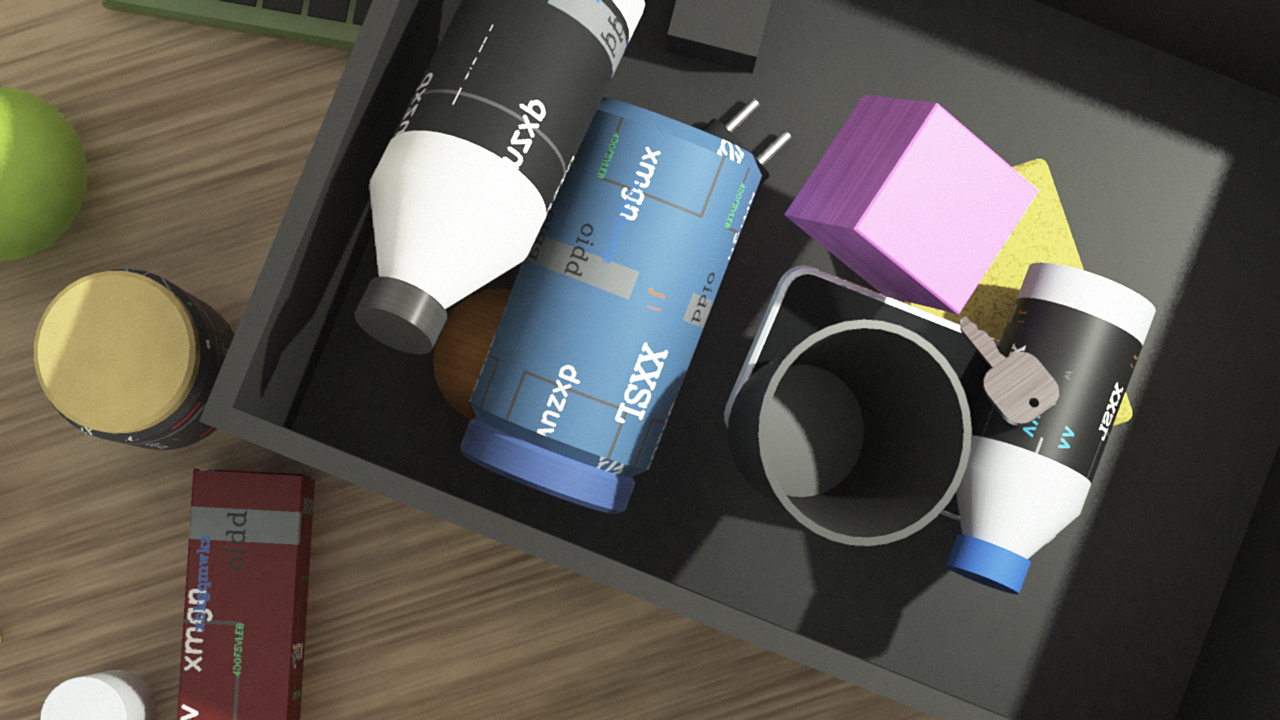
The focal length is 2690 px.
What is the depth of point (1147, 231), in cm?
112.2
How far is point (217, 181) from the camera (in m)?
1.12
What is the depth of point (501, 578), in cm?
111.4
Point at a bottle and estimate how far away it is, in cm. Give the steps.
Pixel: (1061, 443)
Opposite edges: (981, 583), (1096, 275)
Size in pixels = sqrt((1096 - 981)**2 + (583 - 275)**2) = 329 px
Real size ~ 12.6 cm
Depth = focal length * real size / size in pixels = 2690 * 12.6 / 329 = 103.0 cm
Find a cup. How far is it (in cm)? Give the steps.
Pixel: (854, 432)
Opposite edges: (766, 497), (955, 373)
Size in pixels = sqrt((955 - 766)**2 + (497 - 373)**2) = 226 px
Real size ~ 8.3 cm
Depth = focal length * real size / size in pixels = 2690 * 8.3 / 226 = 98.8 cm
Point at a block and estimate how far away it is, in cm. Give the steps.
Pixel: (912, 202)
Opposite edges: (830, 146), (995, 256)
Size in pixels = sqrt((995 - 830)**2 + (256 - 146)**2) = 198 px
Real size ~ 7.6 cm
Depth = focal length * real size / size in pixels = 2690 * 7.6 / 198 = 103.3 cm
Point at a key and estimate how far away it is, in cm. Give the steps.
Pixel: (1012, 379)
Opposite edges: (962, 318), (1041, 414)
Size in pixels = sqrt((1041 - 962)**2 + (414 - 318)**2) = 124 px
Real size ~ 4.7 cm
Depth = focal length * real size / size in pixels = 2690 * 4.7 / 124 = 102.0 cm
